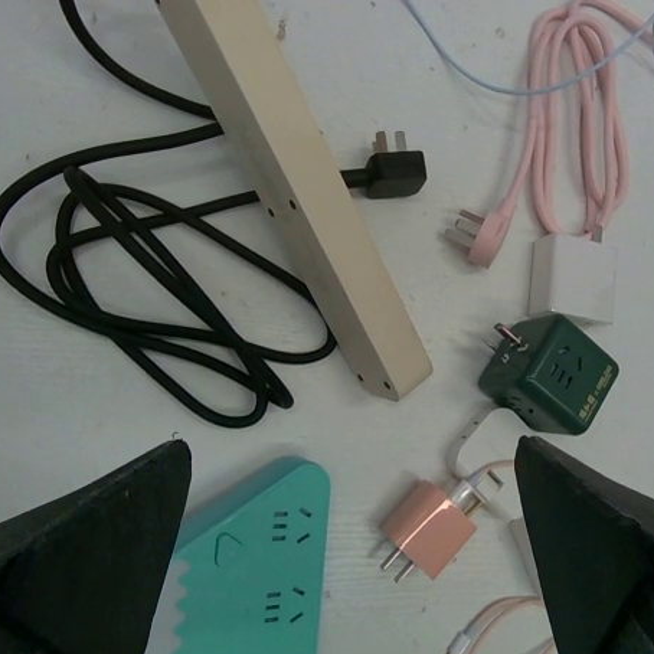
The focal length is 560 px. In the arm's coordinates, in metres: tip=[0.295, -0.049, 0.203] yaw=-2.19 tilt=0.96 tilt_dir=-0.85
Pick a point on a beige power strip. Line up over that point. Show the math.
Beige power strip: at (226, 42)
Going straight down, the gripper lands at: (263, 418)
Offset right in the picture ≈ -0.031 m
Offset up in the picture ≈ 0.168 m
Picture right, in the arm's axes = (cos(yaw), sin(yaw)) = (cos(-2.19), sin(-2.19)) = (-0.580, -0.814)
Picture up, in the arm's axes = (-sin(yaw), cos(yaw)) = (0.814, -0.580)
Move = offset right · picture right + offset up · picture up = -0.031 · (-0.580, -0.814) + 0.168 · (0.814, -0.580) = (0.155, -0.072) m
New position = tip + move = (0.295, -0.049) + (0.155, -0.072) = (0.450, -0.121) m
Length of the move = √(0.155² + (-0.072)²) = 0.171 m
Lined up already (within 0.02 m)? 0.171 ≥ 0.02, so no
